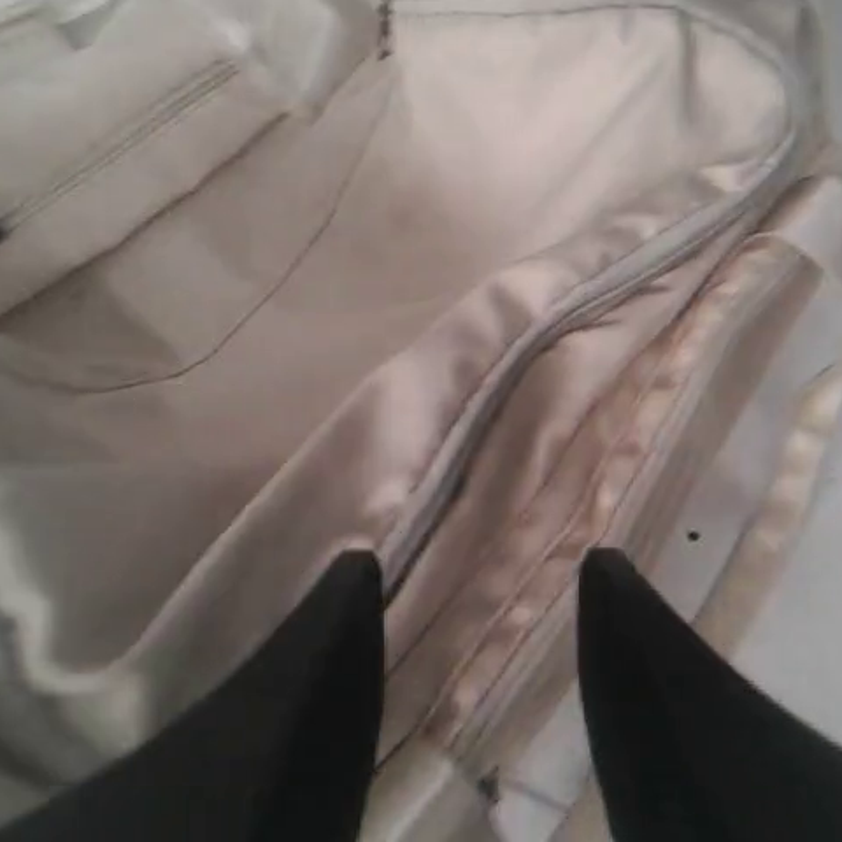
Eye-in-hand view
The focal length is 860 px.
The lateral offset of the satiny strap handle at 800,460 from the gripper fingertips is 0.152 m right.
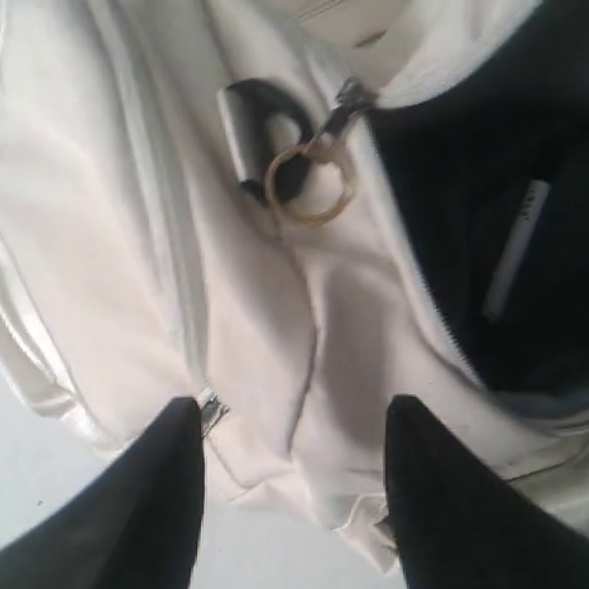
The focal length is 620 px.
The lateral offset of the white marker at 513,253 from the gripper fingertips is 0.139 m right.
